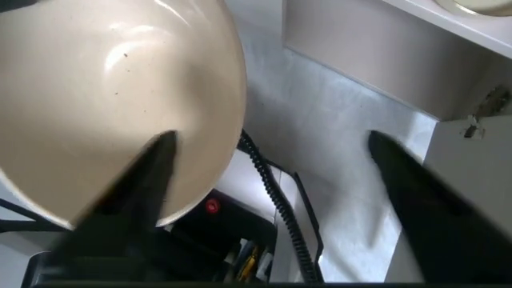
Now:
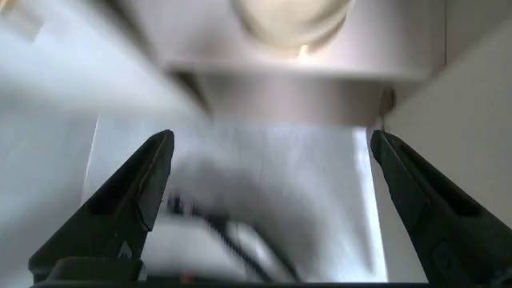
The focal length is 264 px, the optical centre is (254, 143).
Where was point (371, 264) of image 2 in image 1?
[372, 242]
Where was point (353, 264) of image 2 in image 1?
[356, 236]
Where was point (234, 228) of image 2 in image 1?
[278, 170]
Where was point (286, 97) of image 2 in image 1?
[374, 52]
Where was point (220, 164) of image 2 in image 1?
[265, 95]
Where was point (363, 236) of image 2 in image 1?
[377, 216]
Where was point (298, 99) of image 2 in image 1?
[387, 60]
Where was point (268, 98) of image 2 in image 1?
[354, 45]
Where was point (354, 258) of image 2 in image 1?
[359, 231]
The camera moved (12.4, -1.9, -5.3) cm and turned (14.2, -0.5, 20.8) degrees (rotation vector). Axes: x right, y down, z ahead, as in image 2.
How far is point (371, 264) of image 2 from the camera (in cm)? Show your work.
Match in image 1: (372, 242)
Lens distortion: small
Corrected for the turn = (372, 242) rotated by (-14.2, 0.5, -20.8) degrees = (432, 267)
Disparity in x = 432 - 371 = 61 px
Pixels from centre = 432 - 254 = 178 px
Depth = (focal length × move right - pixels from centre × move ahead) / disparity = (264 × 12.4 - 178 × (-5.3)) / 61 = (3273.6 - (-943.4)) / 61 = 4217 / 61 = 69.1 cm
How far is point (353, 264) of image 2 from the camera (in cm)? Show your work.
Match in image 1: (356, 236)
Lens distortion: small
Corrected for the turn = (356, 236) rotated by (-14.2, 0.5, -20.8) degrees = (412, 267)
Disparity in x = 412 - 353 = 59 px
Pixels from centre = 412 - 254 = 158 px
Depth = (focal length × move right - pixels from centre × move ahead) / disparity = (264 × 12.4 - 158 × (-5.3)) / 59 = (3273.6 - (-837.4)) / 59 = 4111 / 59 = 69.7 cm
